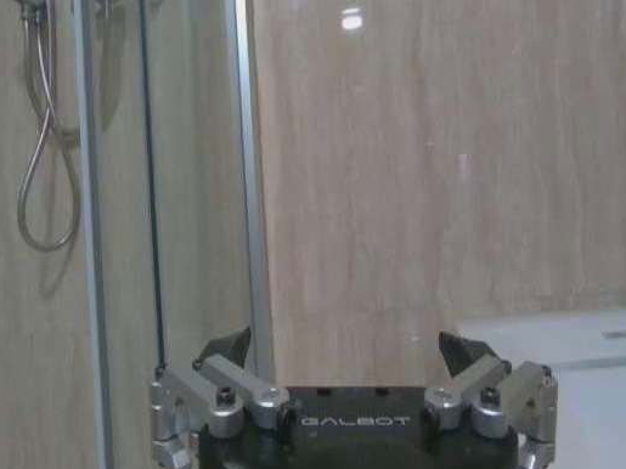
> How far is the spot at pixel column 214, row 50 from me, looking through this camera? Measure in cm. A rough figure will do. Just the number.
78
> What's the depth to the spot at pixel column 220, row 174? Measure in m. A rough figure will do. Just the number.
0.75
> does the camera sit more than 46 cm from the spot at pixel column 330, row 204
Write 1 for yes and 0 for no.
1
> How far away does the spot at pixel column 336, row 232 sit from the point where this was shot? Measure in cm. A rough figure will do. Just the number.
87
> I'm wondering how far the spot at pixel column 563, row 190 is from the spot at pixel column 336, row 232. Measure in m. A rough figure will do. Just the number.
0.48
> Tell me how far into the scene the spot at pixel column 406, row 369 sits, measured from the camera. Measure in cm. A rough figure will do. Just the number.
85
